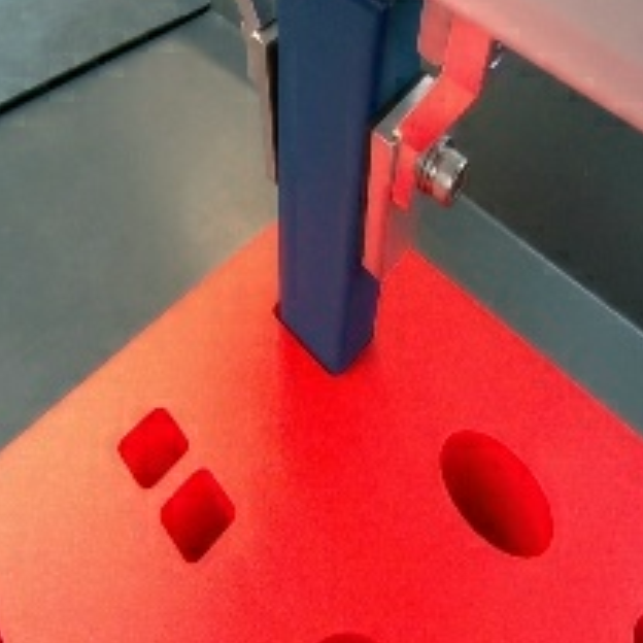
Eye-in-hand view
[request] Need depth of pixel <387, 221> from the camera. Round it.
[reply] The depth is 13 cm.
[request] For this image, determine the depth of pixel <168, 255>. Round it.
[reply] 27 cm.
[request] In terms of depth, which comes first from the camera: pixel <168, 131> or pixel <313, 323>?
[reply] Should be pixel <313, 323>.
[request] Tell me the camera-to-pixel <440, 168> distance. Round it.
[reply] Pixel <440, 168> sits about 11 cm away.
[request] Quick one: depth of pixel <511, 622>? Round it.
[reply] I'd estimate 13 cm.
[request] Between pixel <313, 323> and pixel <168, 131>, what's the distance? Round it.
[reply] ~21 cm
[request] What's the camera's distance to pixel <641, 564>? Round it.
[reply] Approximately 14 cm.
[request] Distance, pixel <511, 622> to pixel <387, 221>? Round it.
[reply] That's roughly 9 cm.
